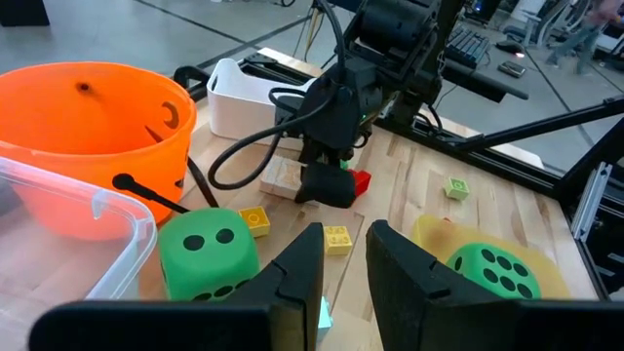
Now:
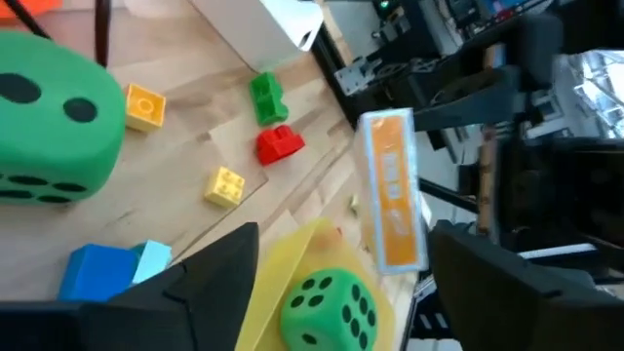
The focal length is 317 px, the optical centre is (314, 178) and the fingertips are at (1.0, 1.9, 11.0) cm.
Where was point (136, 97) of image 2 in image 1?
[246, 216]
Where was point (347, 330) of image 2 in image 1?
[500, 287]
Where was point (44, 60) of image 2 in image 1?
[196, 221]
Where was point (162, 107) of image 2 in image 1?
[263, 213]
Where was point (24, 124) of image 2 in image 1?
[205, 258]
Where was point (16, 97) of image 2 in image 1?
[194, 248]
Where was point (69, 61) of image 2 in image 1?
[206, 214]
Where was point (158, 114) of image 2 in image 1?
[263, 218]
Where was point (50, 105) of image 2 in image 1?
[210, 242]
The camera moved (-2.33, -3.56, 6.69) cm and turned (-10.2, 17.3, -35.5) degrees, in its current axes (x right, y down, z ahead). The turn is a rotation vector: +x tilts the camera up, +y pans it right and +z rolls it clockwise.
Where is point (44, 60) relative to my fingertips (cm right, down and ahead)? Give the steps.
Match in image 1: (196, 221)
Lens distortion: too large to triangulate
Estimated depth ≈ 17.5 cm
Right of the camera ≈ -15.1 cm
Down from the camera ≈ -6.6 cm
Offset = (right, down, depth) − fingertips = (-15.1, -6.6, 17.5) − (1.0, 1.9, 11.0) = (-16.1, -8.5, 6.5) cm
Would closing now pinch that exact spot? no
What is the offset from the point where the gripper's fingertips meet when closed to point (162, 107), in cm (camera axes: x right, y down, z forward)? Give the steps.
Match in image 1: (263, 213)
Lens distortion: small
Without the rotation = (263, 213) rotated by (10.2, -17.3, 35.5) degrees = (168, 89)
Disparity in y = 89 − 107 = -18 px
Pixels from centre = 89 − 178 = -89 px
Depth = (focal length × move down − pixels from centre × move ahead) ÷ disparity = (317 × (-3.56) − (-89) × 6.69) ÷ (-18) = (-1128.52 − (-595.41)) ÷ (-18) = -533.11 ÷ (-18) = 29.6 cm
Right of the camera ≈ -14.4 cm
Down from the camera ≈ -6.7 cm
Offset = (right, down, depth) − fingertips = (-14.4, -6.7, 29.6) − (1.0, 1.9, 11.0) = (-15.4, -8.6, 18.6) cm
Would closing now pinch that exact spot? no
